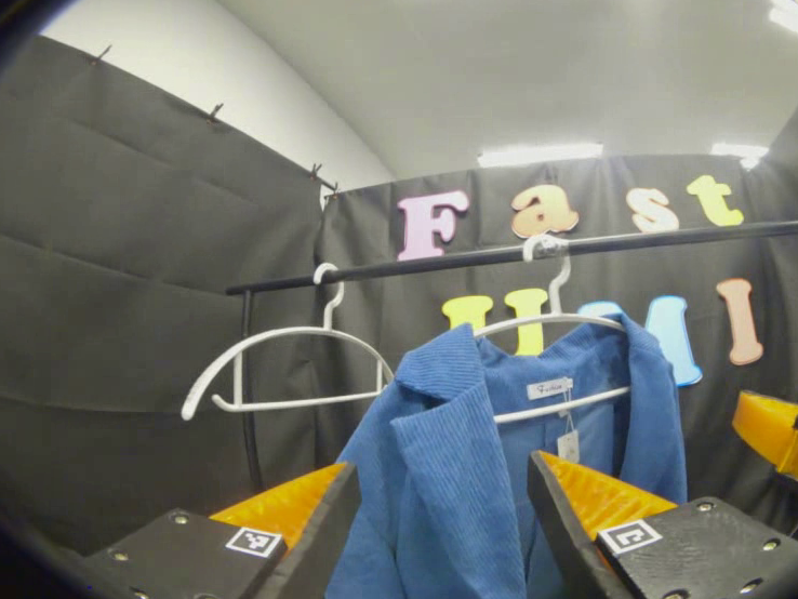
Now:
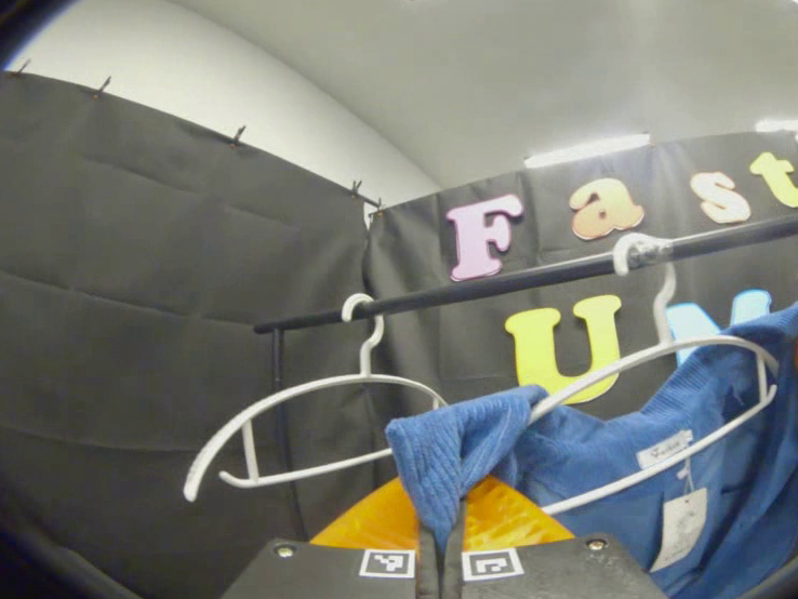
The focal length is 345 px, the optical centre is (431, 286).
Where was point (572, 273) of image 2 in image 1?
[492, 257]
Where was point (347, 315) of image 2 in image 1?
[318, 279]
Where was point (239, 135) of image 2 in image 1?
[216, 112]
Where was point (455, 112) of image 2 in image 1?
[420, 107]
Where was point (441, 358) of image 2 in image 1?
[381, 334]
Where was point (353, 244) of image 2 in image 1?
[307, 224]
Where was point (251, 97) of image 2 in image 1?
[233, 76]
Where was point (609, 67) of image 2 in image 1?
[577, 80]
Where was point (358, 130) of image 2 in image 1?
[324, 114]
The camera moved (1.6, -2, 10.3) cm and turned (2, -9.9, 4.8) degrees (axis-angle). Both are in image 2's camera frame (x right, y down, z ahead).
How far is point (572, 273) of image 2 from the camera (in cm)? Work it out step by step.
Same point in image 1: (492, 257)
Lens distortion: too large to triangulate
Estimated depth ≈ 26.6 cm
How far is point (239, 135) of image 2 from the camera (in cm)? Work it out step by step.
Same point in image 1: (216, 112)
Lens distortion: too large to triangulate
Estimated depth ≈ 109.8 cm
